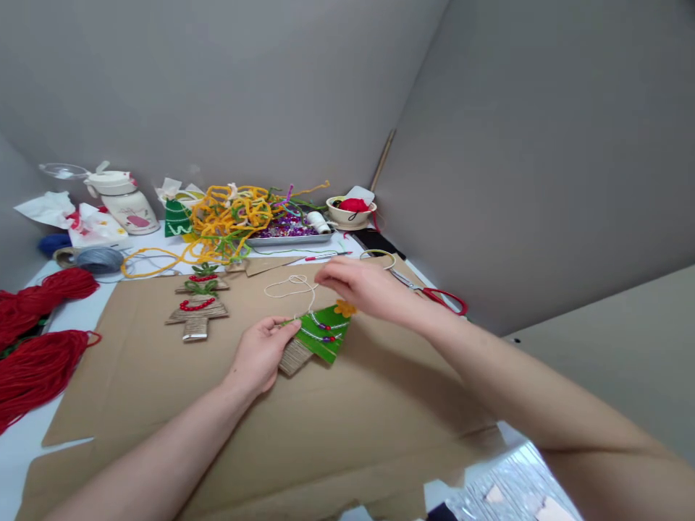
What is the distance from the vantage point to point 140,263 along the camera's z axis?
384mm

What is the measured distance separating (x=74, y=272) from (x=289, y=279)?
0.394 m

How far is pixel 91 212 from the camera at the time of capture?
13.67 inches

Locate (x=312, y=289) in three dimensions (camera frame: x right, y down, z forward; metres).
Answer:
(-0.069, 0.075, 0.432)

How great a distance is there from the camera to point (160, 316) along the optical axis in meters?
0.308

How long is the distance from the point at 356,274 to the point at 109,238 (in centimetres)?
52.6

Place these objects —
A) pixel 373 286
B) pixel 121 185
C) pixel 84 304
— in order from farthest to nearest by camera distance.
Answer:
pixel 121 185 > pixel 84 304 > pixel 373 286

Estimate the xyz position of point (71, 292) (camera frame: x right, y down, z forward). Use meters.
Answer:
(-0.466, 0.073, 0.292)

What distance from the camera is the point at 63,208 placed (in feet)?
1.168

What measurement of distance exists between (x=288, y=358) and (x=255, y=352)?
2.47 inches

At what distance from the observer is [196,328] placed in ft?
0.986

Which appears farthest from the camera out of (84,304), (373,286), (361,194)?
(361,194)

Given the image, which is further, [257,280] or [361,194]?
[361,194]

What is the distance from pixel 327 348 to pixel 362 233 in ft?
1.439

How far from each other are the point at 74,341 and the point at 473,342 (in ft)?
1.652

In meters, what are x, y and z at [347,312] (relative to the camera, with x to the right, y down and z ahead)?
(-0.002, 0.099, 0.333)

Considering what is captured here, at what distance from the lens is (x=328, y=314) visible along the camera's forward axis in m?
0.331

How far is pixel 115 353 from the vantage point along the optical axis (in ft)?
0.834

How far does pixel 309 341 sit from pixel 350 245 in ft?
1.183

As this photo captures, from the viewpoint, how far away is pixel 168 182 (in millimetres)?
438

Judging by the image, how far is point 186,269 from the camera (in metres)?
0.408

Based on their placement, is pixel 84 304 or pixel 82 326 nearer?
pixel 82 326
